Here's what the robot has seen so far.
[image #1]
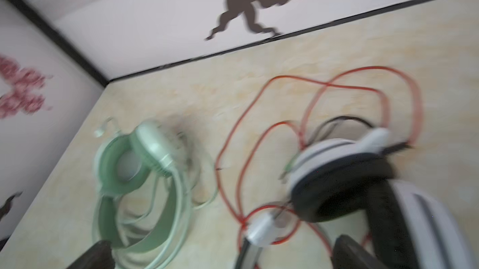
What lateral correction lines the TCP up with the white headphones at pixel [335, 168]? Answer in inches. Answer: right: 4.0 inches
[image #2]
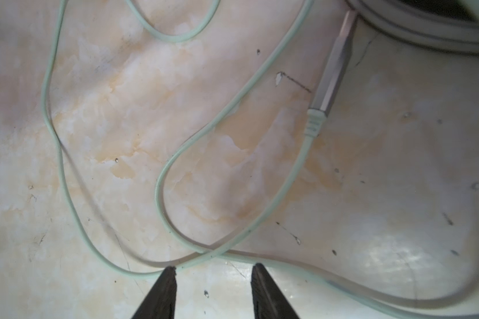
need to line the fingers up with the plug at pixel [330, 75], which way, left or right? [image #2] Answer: right
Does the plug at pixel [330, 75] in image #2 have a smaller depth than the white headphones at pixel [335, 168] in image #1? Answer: yes
